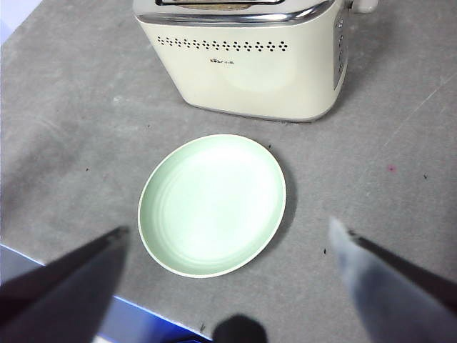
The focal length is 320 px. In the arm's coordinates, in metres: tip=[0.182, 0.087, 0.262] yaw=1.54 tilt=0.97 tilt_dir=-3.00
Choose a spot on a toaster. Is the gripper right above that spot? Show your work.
Toaster: pixel (262, 58)
Where the gripper would land: (286, 325)
Offset right in the image ≈ 0.004 m
Offset up in the image ≈ 0.253 m
Image right, in the arm's axes = (cos(yaw), sin(yaw)) = (cos(1.54), sin(1.54)) = (0.031, 1.000)
Image up, in the arm's axes = (-sin(yaw), cos(yaw)) = (-1.000, 0.031)
Move = offset right × image right + offset up × image up = 0.004 × (0.031, 1.000) + 0.253 × (-1.000, 0.031) = (-0.253, 0.012) m
New position = tip + move = (0.182, 0.087) + (-0.253, 0.012) = (-0.071, 0.099) m
Length of the move = √((-0.253)² + 0.012²) = 0.253 m
Lined up (within 0.02 m)? 0.253 ≥ 0.02, so no
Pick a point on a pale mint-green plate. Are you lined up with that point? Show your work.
Pale mint-green plate: pixel (211, 206)
Where the gripper would land: (286, 325)
Offset right in the image ≈ -0.088 m
Offset up in the image ≈ 0.144 m
Image right, in the arm's axes = (cos(yaw), sin(yaw)) = (cos(1.54), sin(1.54)) = (0.031, 1.000)
Image up, in the arm's axes = (-sin(yaw), cos(yaw)) = (-1.000, 0.031)
Move = offset right × image right + offset up × image up = -0.088 × (0.031, 1.000) + 0.144 × (-1.000, 0.031) = (-0.147, -0.084) m
New position = tip + move = (0.182, 0.087) + (-0.147, -0.084) = (0.035, 0.003) m
Length of the move = √((-0.147)² + (-0.084)²) = 0.169 m
Lined up (within 0.02 m)? 0.169 ≥ 0.02, so no
